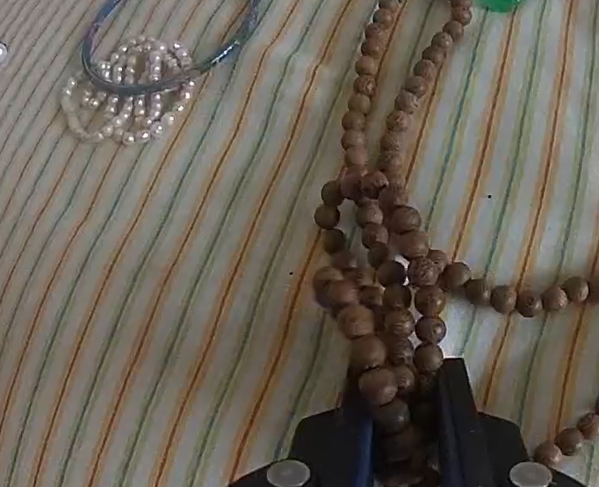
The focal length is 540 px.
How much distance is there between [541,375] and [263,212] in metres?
0.086

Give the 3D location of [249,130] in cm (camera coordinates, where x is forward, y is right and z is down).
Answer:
(16.4, -1.6, -3.4)

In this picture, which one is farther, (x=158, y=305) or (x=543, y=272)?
(x=158, y=305)

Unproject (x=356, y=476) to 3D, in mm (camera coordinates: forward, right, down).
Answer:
(82, 8, 38)

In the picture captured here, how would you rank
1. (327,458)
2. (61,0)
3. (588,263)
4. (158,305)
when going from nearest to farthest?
(327,458) < (588,263) < (158,305) < (61,0)

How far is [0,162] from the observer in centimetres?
18.4

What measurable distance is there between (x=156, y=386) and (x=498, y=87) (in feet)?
0.427

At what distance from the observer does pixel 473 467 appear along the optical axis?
0.078 m

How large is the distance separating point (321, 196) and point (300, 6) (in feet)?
0.255

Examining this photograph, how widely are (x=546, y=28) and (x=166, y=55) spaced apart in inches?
5.16

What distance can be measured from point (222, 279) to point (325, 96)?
6.3 centimetres

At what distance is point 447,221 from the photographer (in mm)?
138

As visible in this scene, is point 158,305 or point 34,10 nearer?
point 158,305

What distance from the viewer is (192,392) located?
5.41 inches

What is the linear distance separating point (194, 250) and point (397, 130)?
6.7cm

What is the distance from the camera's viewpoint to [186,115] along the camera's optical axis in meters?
0.172

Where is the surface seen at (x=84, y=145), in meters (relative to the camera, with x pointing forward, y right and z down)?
(0.176, -0.076, -0.033)

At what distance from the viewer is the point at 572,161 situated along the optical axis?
5.34 inches

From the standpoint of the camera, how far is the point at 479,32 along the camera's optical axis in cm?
15.8

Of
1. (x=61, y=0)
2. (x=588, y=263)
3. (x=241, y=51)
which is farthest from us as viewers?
(x=61, y=0)

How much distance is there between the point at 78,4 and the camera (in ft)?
0.684

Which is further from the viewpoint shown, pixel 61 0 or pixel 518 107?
pixel 61 0

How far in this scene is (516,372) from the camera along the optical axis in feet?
0.396
